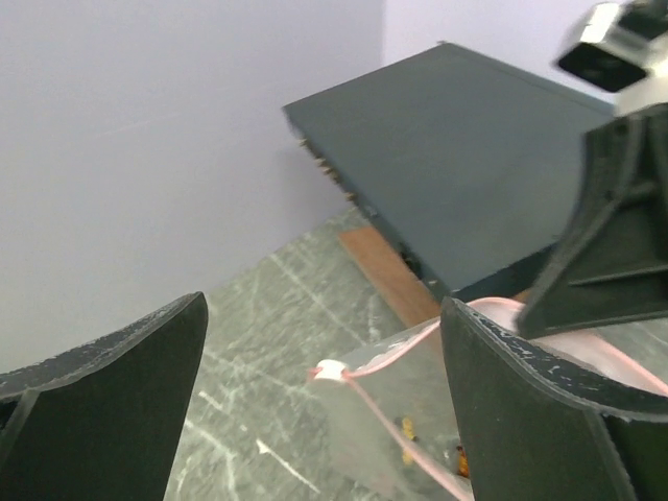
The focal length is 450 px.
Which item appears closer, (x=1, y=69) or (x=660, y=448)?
(x=660, y=448)

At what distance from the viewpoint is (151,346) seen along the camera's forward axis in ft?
0.348

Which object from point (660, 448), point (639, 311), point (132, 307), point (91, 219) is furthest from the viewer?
point (132, 307)

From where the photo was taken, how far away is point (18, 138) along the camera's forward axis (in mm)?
487

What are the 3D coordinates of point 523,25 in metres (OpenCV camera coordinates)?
(0.300, -0.356, 0.704)

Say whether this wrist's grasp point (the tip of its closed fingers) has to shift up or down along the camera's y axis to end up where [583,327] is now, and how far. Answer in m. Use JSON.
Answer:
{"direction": "down", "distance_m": 0.021}

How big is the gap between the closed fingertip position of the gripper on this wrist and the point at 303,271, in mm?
653

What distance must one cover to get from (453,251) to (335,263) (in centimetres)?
45.7

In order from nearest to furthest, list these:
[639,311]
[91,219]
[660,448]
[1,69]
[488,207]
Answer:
[660,448], [639,311], [488,207], [1,69], [91,219]

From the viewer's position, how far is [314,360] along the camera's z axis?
63.1 centimetres

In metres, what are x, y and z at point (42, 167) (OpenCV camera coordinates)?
(-0.332, -0.094, 0.514)

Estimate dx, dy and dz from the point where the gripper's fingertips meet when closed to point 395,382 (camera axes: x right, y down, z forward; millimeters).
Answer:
(34, 47, 72)

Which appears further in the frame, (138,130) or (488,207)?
(138,130)

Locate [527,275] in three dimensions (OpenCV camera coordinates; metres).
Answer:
(0.158, 0.020, 0.363)

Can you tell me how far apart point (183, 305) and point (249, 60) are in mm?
628

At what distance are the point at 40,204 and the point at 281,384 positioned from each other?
0.364m

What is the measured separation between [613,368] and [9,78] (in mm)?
584

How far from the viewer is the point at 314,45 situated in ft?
2.500

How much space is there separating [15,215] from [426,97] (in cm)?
51.1

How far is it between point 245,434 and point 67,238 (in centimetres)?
32.7

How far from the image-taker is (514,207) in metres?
0.393

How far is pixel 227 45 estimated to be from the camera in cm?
63.9

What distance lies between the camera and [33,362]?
57.9 centimetres

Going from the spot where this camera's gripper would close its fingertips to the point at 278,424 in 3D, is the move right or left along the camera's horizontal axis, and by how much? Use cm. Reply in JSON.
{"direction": "left", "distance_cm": 6.4}

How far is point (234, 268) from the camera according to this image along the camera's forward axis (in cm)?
79.4

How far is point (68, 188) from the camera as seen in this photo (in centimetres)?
54.3

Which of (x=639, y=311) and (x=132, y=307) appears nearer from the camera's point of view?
(x=639, y=311)
